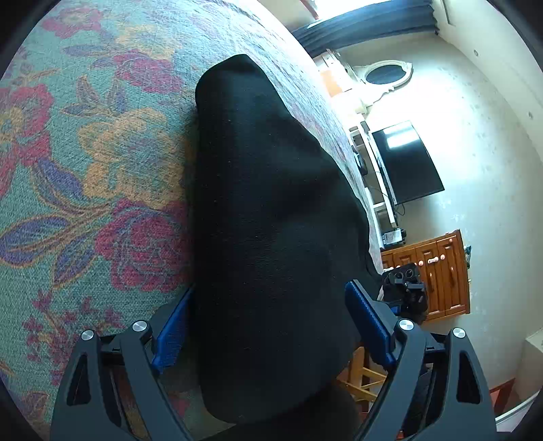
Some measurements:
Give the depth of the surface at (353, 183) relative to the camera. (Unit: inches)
About 25.1 in from the camera.

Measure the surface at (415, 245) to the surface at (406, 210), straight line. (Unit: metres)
Roughly 0.561 m in a straight line.

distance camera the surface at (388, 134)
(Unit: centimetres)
The depth is 174.1 cm.

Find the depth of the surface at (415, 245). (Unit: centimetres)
About 123.2 cm from the camera.

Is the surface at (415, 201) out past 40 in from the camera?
Yes

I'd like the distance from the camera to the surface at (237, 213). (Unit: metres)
I'd estimate 0.099 m.

